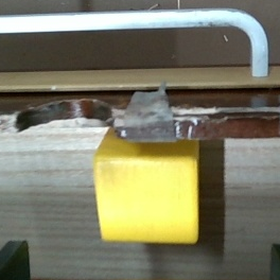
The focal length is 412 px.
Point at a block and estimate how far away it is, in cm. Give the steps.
Pixel: (147, 191)
Edge pixels: (94, 186), (198, 188)
Span in pixels = √((198 - 94)² + (188 - 186)²) = 104 px
Actual span ≈ 4.9 cm
Depth = focal length × actual span / span in pixels = 412 × 4.9 / 104 = 19.4 cm
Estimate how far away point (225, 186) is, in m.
0.245
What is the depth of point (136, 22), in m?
0.180
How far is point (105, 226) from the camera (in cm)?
20.2
